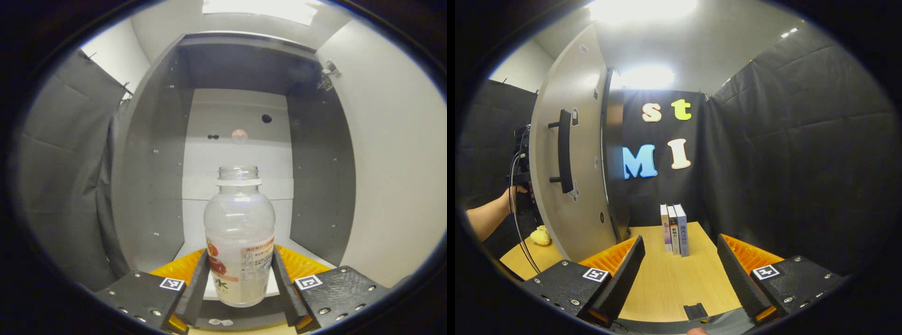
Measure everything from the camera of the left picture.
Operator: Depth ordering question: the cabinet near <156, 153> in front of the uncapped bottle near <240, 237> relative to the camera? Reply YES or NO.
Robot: NO
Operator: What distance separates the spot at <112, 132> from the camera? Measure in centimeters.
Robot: 81.0 cm
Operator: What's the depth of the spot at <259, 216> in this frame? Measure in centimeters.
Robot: 9.9 cm
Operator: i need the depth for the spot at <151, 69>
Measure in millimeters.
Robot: 166 mm
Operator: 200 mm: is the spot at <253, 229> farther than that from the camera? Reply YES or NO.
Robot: NO
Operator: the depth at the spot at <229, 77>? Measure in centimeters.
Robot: 39.5 cm
